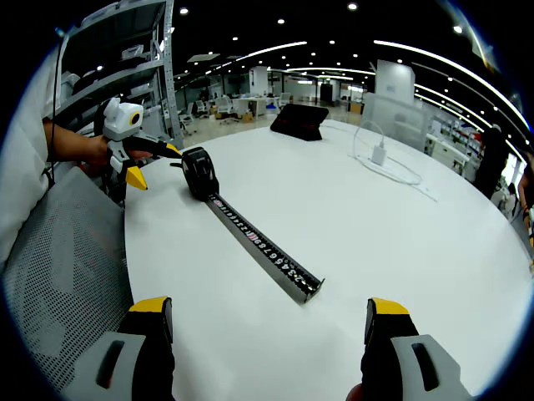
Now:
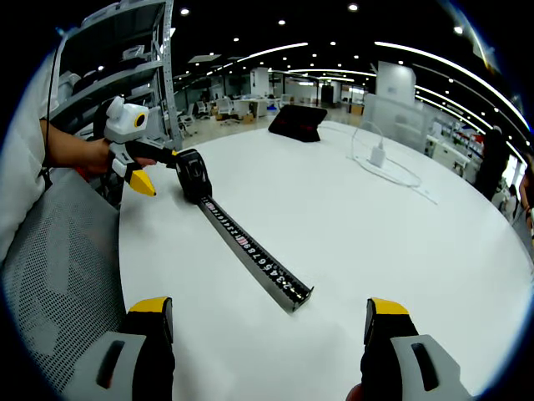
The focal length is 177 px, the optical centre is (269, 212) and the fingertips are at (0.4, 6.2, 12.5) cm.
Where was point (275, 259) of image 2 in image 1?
[286, 253]
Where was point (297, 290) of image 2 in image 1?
[308, 282]
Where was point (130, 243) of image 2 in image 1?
[136, 241]
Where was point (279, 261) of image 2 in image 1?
[289, 255]
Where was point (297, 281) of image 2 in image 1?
[308, 274]
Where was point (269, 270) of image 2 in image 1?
[280, 264]
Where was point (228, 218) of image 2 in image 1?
[237, 215]
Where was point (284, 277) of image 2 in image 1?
[296, 271]
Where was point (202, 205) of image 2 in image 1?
[210, 203]
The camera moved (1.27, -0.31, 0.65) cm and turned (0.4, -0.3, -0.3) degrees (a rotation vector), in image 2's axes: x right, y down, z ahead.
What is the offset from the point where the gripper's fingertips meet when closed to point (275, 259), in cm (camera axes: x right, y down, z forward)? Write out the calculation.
Same point in image 1: (286, 253)
Lens distortion: small
With the camera's turn undone = (286, 253) rotated by (-0.4, 0.3, 0.3) degrees = (287, 254)
Disparity in x = 287 - 275 = 12 px
Pixels from centre = 287 - 269 = 18 px
Depth = (focal length · move right - pixels from centre · move ahead) / disparity = (177 · 1.27 - 18 · 0.65) / 12 = (224.79 - 11.7) / 12 = 213.09 / 12 = 17.8 cm
Right of the camera = (x - centre x) · depth / focal length = (275 - 269) · 17.8 / 177 = 0.6 cm
Down from the camera = (y - centre y) · depth / focal length = (259 - 212) · 17.8 / 177 = 4.7 cm
From the fingertips = (right, down, depth) - fingertips = (0.6, 4.7, 17.8) - (0.4, 6.2, 12.5) = (0.2, -1.5, 5.3) cm
Would the fingertips close on that exact spot? no
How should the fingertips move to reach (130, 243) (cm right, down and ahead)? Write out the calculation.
Same point in image 1: (136, 241)
Lens distortion: too large to triangulate
Estimated depth ≈ 21.7 cm
Right of the camera ≈ -22.3 cm
Down from the camera ≈ 4.9 cm
From the fingertips = (right, down, depth) - fingertips = (-22.3, 4.9, 21.7) - (0.4, 6.2, 12.5) = (-22.7, -1.3, 9.2) cm
Would the fingertips close on that exact spot? no
